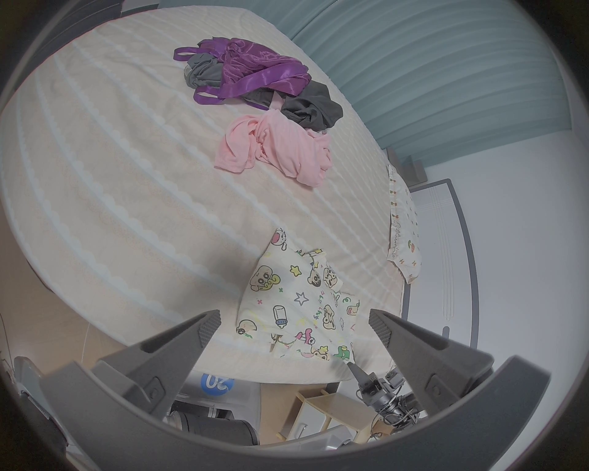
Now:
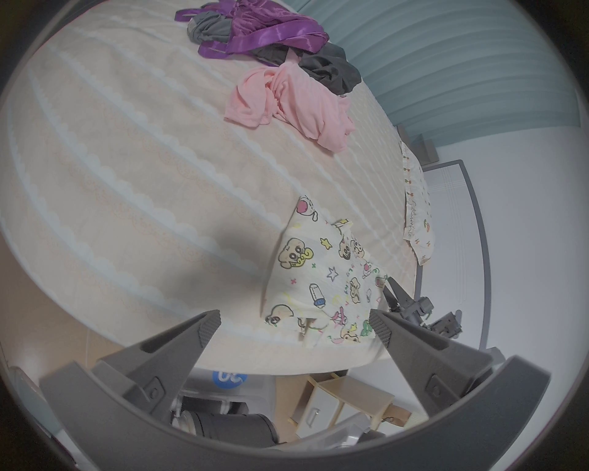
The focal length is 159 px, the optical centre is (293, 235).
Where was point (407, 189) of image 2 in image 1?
[393, 211]
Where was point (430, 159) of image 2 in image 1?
[419, 179]
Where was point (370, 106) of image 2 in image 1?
[357, 133]
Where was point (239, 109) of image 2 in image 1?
[227, 157]
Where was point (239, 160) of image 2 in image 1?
[226, 201]
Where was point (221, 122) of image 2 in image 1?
[211, 169]
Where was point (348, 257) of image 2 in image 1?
[318, 284]
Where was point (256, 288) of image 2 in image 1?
[235, 305]
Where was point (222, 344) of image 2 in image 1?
[208, 349]
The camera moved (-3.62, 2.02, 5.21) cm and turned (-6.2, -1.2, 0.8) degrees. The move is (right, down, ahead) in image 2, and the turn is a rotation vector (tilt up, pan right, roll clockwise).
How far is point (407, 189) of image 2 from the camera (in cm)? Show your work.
In image 1: (393, 211)
Lens distortion: too large to triangulate
Estimated depth ≈ 73.9 cm
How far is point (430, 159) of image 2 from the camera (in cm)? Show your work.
In image 1: (419, 179)
Lens distortion: too large to triangulate
Estimated depth ≈ 104.4 cm
